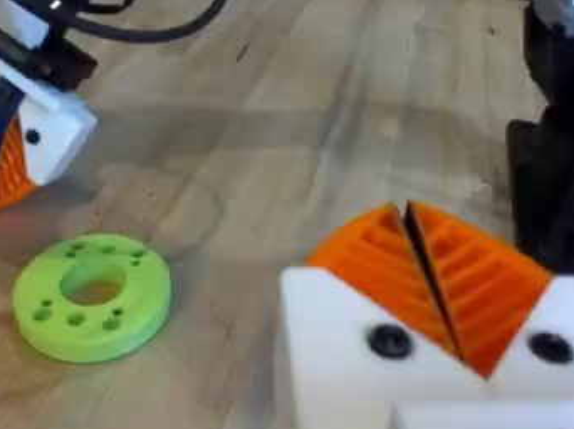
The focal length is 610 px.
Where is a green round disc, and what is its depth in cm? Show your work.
Position in the image: (93, 285)
Edges: (12, 299), (170, 299)
Span in pixels = 170 - 12 = 158 px
Physical span ~ 8.8 cm
Depth = focal length * physical span / span in pixels = 610 * 8.8 / 158 = 34.0 cm
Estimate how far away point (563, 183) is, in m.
0.431
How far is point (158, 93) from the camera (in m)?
0.583
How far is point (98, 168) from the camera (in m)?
0.478
